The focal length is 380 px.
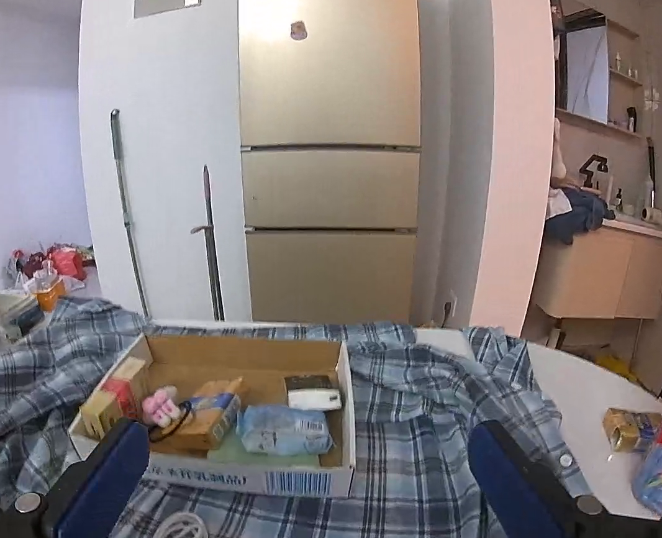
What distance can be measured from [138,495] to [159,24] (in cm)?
177.0

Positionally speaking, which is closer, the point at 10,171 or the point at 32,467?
the point at 32,467

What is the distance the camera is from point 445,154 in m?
1.543

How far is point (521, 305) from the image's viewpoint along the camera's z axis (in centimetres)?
129.2

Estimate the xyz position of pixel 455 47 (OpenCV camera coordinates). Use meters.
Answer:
(0.518, -0.918, 1.320)

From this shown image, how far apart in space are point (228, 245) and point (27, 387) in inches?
53.98

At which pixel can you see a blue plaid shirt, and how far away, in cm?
(400, 517), 23.9 cm

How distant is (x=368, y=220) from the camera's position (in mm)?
1111

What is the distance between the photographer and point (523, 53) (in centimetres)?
99.1

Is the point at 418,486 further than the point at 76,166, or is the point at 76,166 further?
the point at 76,166

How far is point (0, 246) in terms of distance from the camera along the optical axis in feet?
6.931

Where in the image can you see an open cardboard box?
(244, 477)

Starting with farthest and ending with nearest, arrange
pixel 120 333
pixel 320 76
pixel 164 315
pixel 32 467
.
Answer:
pixel 164 315 > pixel 320 76 > pixel 120 333 > pixel 32 467

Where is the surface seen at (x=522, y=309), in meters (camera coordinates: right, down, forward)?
(0.719, 0.133, 1.296)

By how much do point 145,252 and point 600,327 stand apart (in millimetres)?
2439

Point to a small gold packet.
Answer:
(629, 427)

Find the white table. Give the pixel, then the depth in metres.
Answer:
(585, 386), 0.392 metres

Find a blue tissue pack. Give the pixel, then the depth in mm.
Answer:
(284, 427), 292 mm

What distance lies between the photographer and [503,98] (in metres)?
1.049

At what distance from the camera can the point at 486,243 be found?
3.982 feet

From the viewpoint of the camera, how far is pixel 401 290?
1179 millimetres

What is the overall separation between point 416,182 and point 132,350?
0.907 meters

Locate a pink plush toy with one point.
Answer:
[160,406]
